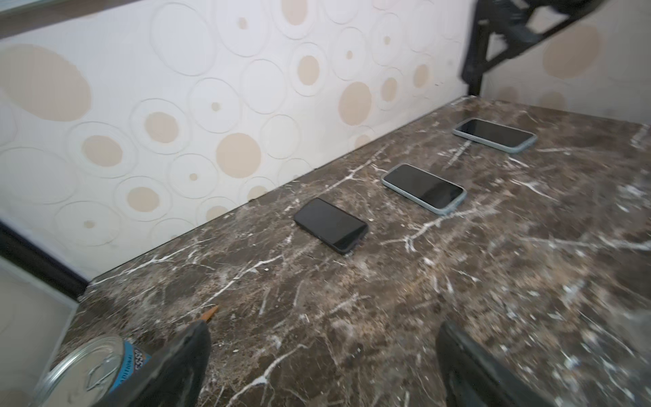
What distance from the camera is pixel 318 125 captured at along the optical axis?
0.605m

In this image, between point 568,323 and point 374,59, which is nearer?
point 568,323

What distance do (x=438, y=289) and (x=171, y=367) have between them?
31.4cm

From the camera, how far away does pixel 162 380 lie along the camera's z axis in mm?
68

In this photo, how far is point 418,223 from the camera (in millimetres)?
394

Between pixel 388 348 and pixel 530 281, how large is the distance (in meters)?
0.195

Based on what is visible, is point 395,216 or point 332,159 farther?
point 332,159

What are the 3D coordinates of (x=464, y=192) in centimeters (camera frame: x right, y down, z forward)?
(25.5, -1.8, 40.8)

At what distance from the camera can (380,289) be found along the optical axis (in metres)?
0.323

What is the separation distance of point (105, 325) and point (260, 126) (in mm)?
462

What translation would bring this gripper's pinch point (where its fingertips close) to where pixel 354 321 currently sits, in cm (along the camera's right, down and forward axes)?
(4.2, 9.5, 20.6)

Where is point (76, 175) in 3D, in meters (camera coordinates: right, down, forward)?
(-0.472, -0.050, 0.437)

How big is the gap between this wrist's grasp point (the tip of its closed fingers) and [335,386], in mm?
213

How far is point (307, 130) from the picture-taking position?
1.959 ft

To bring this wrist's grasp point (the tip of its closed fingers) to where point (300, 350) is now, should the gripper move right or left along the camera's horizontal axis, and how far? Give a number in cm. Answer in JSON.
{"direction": "left", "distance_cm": 2.7}

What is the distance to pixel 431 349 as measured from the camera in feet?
0.844

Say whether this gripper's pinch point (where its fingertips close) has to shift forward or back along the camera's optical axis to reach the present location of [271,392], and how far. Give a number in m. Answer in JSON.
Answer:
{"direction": "forward", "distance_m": 0.171}

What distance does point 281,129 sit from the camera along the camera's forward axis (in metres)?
0.569

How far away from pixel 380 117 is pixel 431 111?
0.169 meters

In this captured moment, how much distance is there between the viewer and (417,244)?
364mm

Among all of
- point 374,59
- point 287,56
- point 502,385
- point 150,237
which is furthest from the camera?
point 374,59

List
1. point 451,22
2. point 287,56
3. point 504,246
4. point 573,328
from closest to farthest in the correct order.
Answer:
1. point 573,328
2. point 504,246
3. point 287,56
4. point 451,22

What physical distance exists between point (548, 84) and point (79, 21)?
998mm

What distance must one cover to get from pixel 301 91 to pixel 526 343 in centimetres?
56.3

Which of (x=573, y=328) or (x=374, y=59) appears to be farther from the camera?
(x=374, y=59)

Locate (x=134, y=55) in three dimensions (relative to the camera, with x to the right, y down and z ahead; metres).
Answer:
(-0.328, -0.241, 0.398)

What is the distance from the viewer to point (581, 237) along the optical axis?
30.7 cm
